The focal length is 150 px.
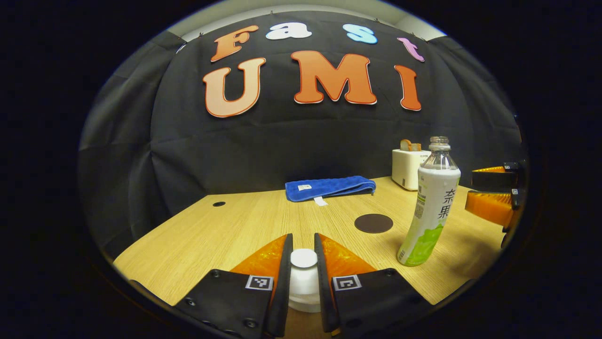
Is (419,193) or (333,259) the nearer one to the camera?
(333,259)

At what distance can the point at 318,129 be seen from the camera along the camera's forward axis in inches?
23.48

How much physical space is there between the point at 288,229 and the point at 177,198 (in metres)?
0.659

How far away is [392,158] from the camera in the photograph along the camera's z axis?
0.609 m

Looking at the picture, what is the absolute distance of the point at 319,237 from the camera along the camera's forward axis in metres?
0.135

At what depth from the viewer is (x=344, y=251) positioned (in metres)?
0.106

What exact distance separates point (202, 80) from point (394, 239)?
98.3 cm

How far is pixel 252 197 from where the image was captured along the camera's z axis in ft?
2.017

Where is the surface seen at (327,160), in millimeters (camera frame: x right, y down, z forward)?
(110, -56, 638)

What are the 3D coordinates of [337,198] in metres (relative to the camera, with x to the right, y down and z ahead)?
(0.131, 0.110, 0.528)

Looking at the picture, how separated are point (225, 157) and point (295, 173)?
1.090 ft

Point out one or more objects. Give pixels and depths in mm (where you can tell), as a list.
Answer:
- bottle (431, 207)
- white teacup lid (304, 278): 82 mm

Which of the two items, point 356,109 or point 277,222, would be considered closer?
point 277,222

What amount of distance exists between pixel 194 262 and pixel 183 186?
1.885 feet

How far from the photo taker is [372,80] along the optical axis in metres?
0.496

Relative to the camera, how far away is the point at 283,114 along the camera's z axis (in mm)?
575

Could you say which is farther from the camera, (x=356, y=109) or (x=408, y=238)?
(x=356, y=109)

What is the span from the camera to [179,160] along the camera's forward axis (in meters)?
0.553
